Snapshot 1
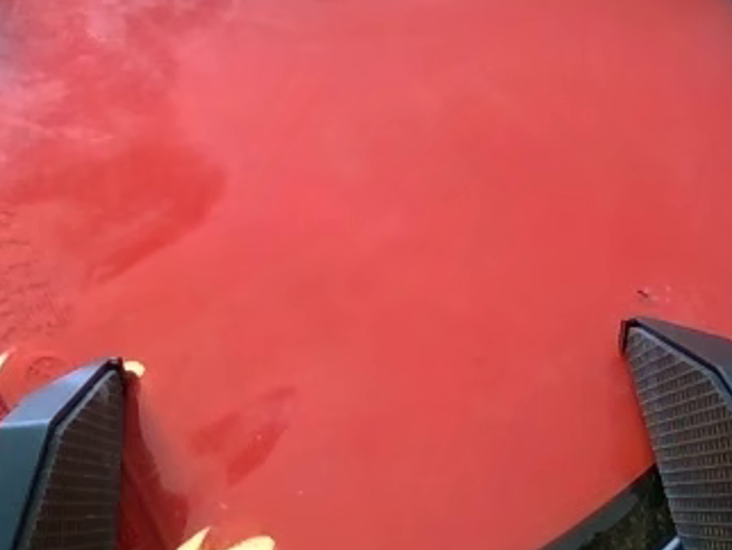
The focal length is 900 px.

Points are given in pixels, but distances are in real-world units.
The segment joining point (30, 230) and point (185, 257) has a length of 2.3 centimeters.
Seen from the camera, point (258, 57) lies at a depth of 14.5 centimeters.
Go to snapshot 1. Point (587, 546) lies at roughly 11.5 centimeters from the camera.
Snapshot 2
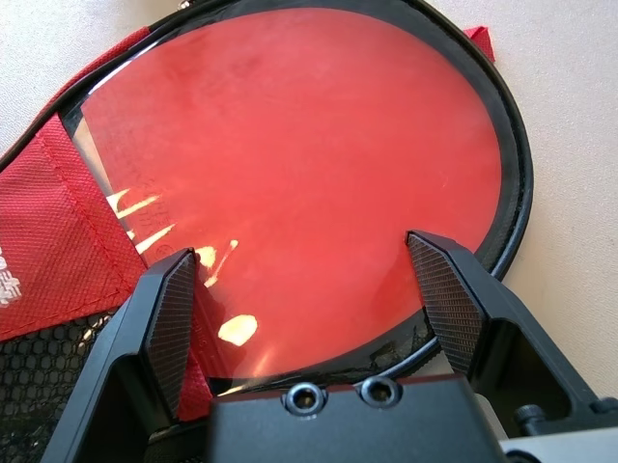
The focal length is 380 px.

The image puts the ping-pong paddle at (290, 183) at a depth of 13.5 centimeters.
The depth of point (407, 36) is 15.8 centimeters.
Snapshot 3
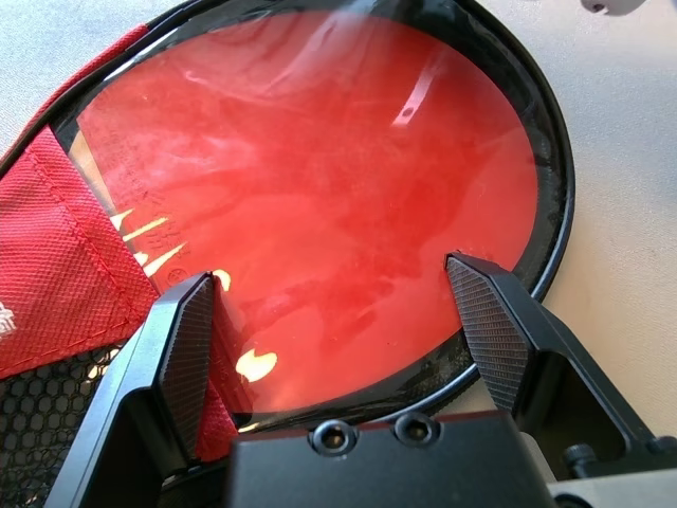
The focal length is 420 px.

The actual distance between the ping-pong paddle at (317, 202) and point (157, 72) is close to 8.2 centimeters.
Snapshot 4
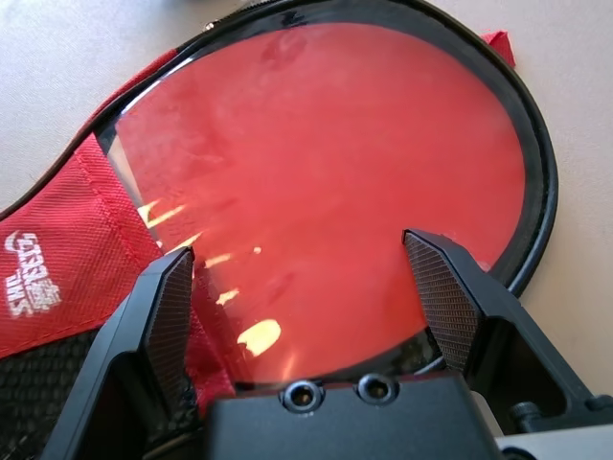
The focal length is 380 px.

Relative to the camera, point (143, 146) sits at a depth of 14.4 centimeters.
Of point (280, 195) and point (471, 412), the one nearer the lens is point (471, 412).
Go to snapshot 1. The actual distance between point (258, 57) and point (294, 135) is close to 1.6 centimeters.
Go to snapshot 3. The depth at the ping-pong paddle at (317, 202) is 13.7 centimeters.
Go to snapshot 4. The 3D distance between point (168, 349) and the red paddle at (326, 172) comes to 7.9 centimeters.
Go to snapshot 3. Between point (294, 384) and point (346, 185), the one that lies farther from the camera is point (346, 185).
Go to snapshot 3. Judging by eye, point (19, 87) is 17.3 centimeters from the camera.
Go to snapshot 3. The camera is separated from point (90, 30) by 18.3 centimeters.
